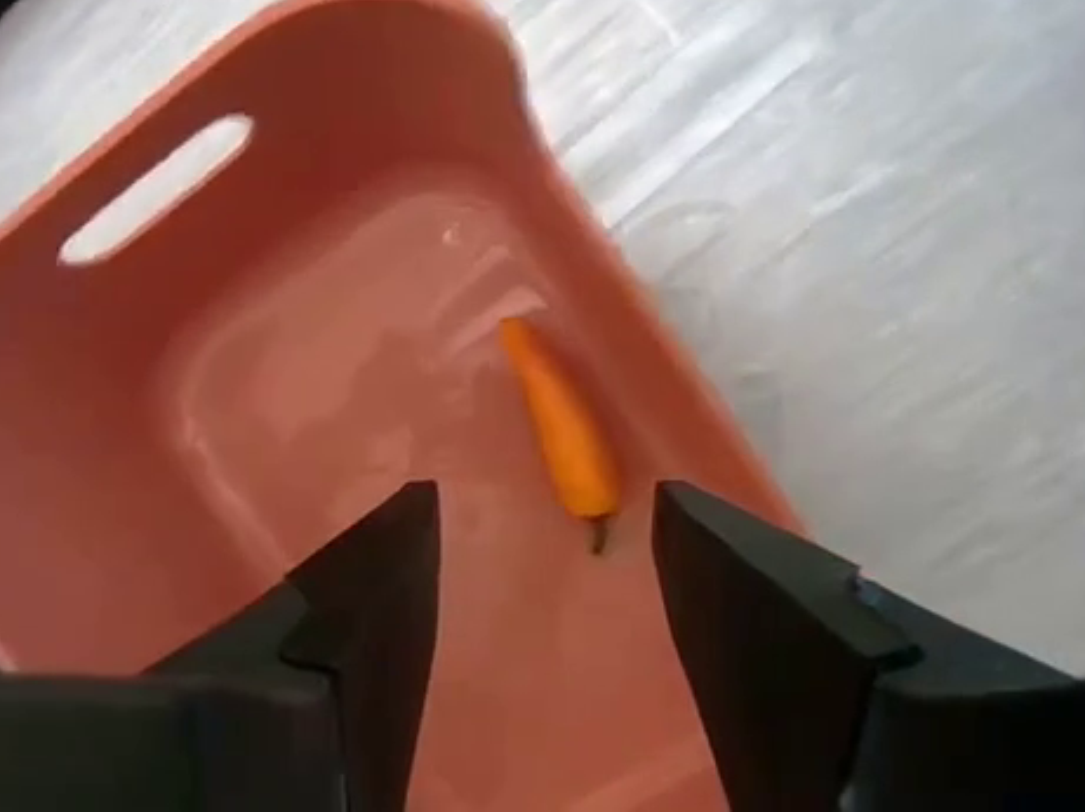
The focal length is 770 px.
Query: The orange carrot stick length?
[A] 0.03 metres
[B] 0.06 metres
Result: B
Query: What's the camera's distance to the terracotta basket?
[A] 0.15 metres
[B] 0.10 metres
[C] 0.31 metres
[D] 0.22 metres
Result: D
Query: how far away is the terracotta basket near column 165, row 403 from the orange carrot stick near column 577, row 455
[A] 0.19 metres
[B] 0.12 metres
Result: B
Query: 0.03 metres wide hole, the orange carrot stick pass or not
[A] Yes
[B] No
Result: A
